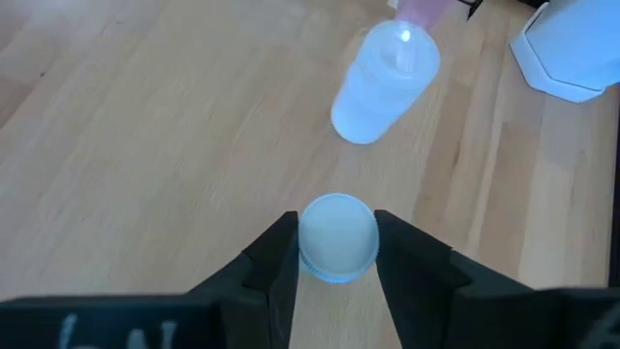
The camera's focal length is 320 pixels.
Question: Depth estimate for pixel <142, 169>, please. Measure in inches. Reply in plain English.
Answer: Looking through the camera, pixel <142, 169> is about 6.1 inches away.

Question: Where along the depth axis is the pale-capped bottle located at <337, 237>, counting from the camera, in inches? Reply in plain English.
Answer: The depth at the pale-capped bottle located at <337, 237> is 3.8 inches.

Question: Please tell me the depth of pixel <346, 172> as seen from the camera. Measure in inches. Reply in plain English.
Answer: Pixel <346, 172> lies at roughly 6.7 inches from the camera.

